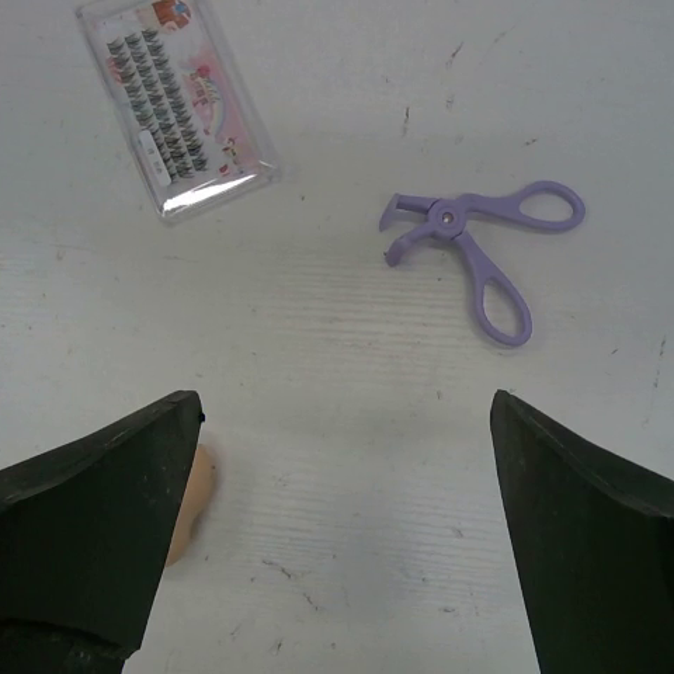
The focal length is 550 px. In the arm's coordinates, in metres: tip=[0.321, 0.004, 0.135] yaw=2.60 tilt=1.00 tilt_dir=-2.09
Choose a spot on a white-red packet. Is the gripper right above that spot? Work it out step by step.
White-red packet: pixel (177, 127)
Where the gripper would land: (359, 406)
Error right in the image ≈ -0.094 m
Error up in the image ≈ 0.141 m
Image right, in the arm's axes = (cos(yaw), sin(yaw)) = (cos(2.60), sin(2.60)) = (-0.857, 0.516)
Image up, in the arm's axes = (-sin(yaw), cos(yaw)) = (-0.516, -0.857)
Move = error right × image right + error up × image up = -0.094 × (-0.857, 0.516) + 0.141 × (-0.516, -0.857) = (0.008, -0.169) m
Target = tip + move = (0.321, 0.004) + (0.008, -0.169) = (0.329, -0.165) m
Distance to move = √(0.008² + (-0.169)²) = 0.169 m
Lined up (within 0.02 m)? 0.169 ≥ 0.02, so no
